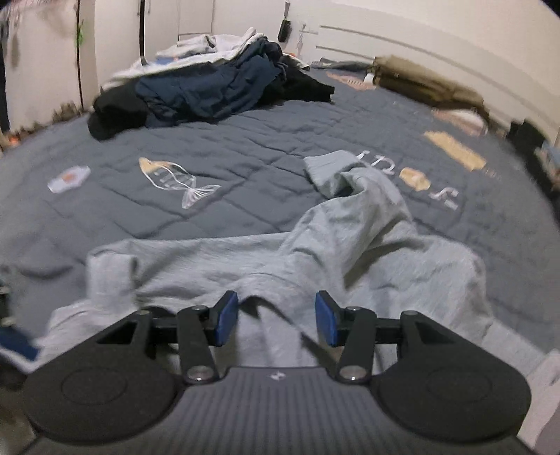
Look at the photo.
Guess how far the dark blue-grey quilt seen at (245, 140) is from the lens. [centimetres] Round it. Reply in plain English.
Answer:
The z-distance from the camera to the dark blue-grey quilt seen at (245, 140) is 41 centimetres.
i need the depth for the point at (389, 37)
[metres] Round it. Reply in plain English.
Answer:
From where the picture was taken, the point at (389, 37) is about 1.14 metres away.
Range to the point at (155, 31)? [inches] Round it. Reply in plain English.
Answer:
The point at (155, 31) has a depth from the camera of 55 inches.
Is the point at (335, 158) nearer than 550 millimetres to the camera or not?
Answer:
Yes
